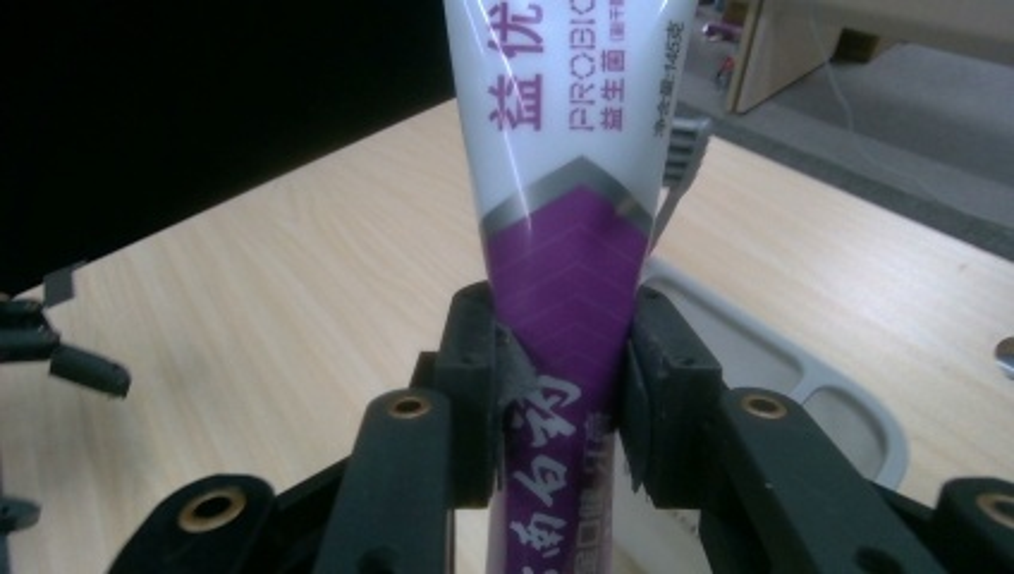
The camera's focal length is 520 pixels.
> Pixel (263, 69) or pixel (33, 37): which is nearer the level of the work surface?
Pixel (263, 69)
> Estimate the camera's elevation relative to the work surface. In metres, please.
0.285 metres
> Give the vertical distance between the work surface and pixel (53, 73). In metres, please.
0.101 metres
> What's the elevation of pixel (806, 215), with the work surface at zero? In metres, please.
0.000 metres
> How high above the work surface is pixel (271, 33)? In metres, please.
0.073 metres
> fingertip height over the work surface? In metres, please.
0.197 metres
